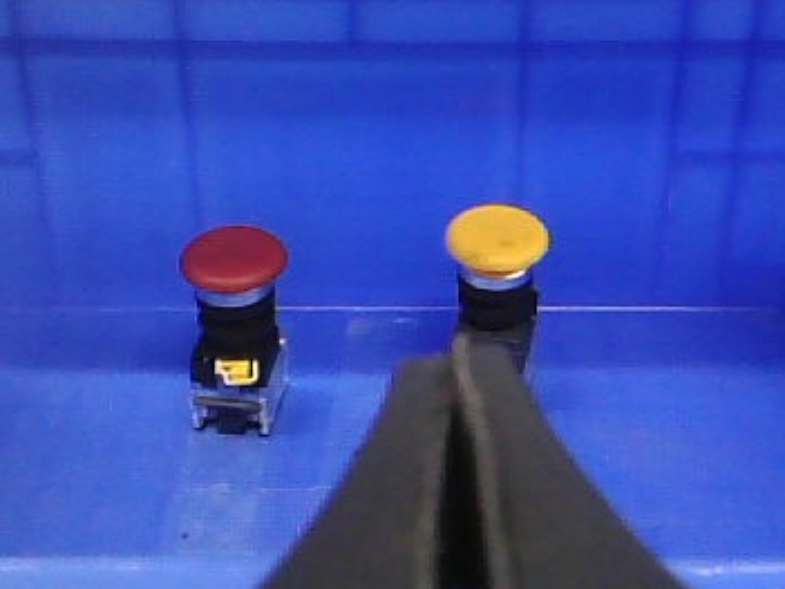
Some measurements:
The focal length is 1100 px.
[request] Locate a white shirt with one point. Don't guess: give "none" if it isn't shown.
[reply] none
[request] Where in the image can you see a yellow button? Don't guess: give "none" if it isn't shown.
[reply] (497,238)
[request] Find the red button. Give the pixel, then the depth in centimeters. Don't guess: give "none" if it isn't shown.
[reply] (233,260), 40 cm
